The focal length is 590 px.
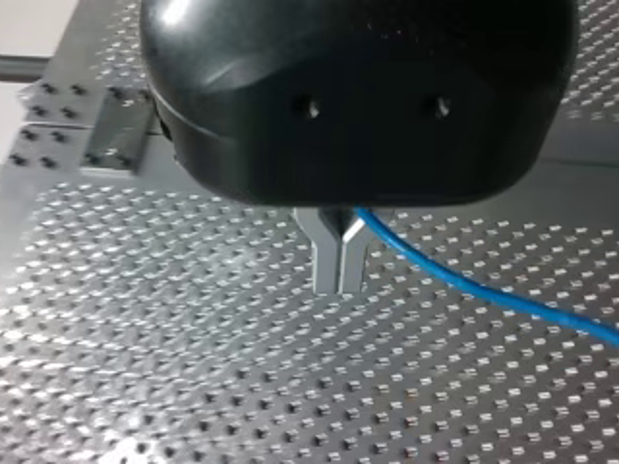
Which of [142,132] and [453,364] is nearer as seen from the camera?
[453,364]

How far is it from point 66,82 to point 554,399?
522mm

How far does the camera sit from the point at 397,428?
40.0 cm

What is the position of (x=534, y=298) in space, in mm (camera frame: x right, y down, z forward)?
(169, 50, 446)

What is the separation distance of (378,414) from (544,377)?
0.393 ft

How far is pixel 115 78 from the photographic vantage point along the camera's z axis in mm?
589

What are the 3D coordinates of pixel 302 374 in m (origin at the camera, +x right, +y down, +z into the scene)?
(-0.005, 0.103, 0.422)

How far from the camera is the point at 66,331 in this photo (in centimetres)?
44.9

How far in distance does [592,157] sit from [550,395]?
0.220 m

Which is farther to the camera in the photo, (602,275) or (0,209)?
(0,209)

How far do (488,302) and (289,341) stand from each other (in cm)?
15.4

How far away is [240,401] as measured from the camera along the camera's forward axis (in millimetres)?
417

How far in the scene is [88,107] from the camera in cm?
56.9

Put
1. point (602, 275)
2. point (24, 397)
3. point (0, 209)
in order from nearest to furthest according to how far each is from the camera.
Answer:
point (24, 397)
point (602, 275)
point (0, 209)

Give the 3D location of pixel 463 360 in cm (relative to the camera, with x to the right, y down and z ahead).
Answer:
(11.0, 9.3, 42.3)

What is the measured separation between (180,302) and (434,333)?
19.5 cm

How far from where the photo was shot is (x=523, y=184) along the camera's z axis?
1.652 feet

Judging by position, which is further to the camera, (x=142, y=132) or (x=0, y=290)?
(x=142, y=132)

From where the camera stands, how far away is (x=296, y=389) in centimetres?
41.7

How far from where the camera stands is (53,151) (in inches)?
21.36

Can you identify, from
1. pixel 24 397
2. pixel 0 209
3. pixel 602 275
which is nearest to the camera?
pixel 24 397

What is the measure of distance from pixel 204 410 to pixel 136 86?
33.4cm

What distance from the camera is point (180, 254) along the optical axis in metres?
0.480
